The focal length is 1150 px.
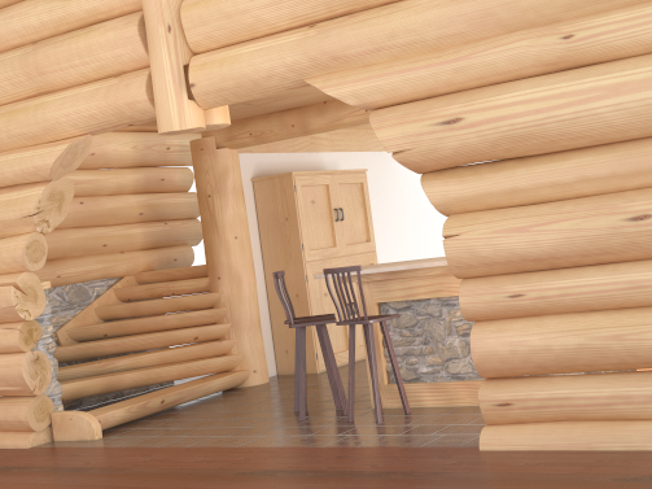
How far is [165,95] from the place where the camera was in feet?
30.2

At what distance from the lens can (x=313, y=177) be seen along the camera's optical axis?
46.0 feet

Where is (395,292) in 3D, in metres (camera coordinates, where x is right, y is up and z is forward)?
(0.61, -0.42, 10.27)

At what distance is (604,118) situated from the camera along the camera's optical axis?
7506mm

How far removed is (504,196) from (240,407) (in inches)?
176

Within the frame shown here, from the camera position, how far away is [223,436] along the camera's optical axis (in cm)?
982

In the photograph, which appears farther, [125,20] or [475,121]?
[125,20]

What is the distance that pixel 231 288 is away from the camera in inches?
521

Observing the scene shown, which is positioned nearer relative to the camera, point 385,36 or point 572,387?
point 572,387

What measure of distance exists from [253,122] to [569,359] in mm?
6066

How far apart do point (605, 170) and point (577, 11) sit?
3.42 feet

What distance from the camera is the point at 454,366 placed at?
10.1 meters

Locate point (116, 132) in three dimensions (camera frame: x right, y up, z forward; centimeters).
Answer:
(-254, 135, 1376)

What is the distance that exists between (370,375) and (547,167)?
328 centimetres

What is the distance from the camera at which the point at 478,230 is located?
26.3 ft

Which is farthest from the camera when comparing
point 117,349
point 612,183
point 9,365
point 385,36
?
point 117,349

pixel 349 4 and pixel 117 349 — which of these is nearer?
pixel 349 4

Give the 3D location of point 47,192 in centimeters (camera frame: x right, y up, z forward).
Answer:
(-255, 48, 1033)

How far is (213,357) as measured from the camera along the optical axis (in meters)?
13.1

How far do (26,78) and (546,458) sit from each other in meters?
5.63

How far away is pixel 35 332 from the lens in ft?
34.8

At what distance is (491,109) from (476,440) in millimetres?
2369

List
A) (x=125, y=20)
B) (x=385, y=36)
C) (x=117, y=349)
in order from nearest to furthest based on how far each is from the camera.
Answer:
1. (x=385, y=36)
2. (x=125, y=20)
3. (x=117, y=349)
